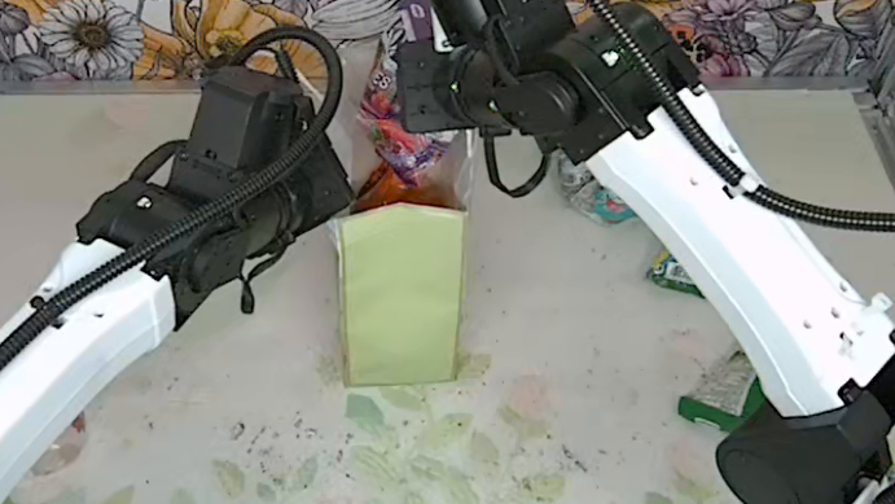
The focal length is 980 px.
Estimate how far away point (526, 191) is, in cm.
62.3
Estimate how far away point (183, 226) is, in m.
0.569
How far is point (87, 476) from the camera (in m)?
0.919
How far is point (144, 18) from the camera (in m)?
1.202
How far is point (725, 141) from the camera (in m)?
0.531
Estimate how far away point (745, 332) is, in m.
0.540
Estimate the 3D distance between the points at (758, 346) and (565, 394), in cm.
45.6
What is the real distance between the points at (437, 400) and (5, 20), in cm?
70.2
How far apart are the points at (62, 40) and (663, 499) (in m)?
0.868
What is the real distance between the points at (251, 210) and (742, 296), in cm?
30.4
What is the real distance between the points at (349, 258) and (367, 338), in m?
0.128
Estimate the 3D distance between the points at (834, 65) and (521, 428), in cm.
67.7
